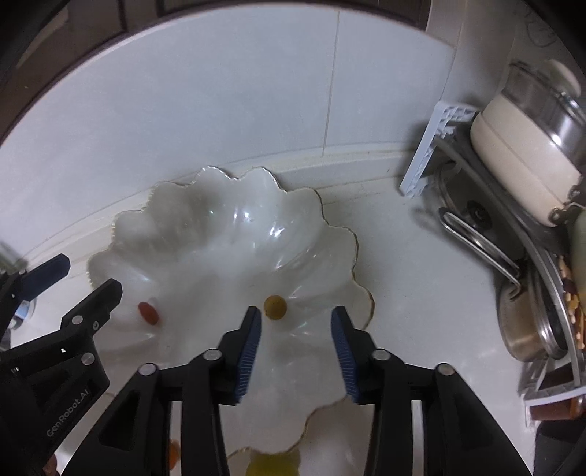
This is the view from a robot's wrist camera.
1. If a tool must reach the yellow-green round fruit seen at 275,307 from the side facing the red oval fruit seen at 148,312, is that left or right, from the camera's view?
left
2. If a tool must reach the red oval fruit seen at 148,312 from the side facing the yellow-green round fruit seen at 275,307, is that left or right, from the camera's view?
right
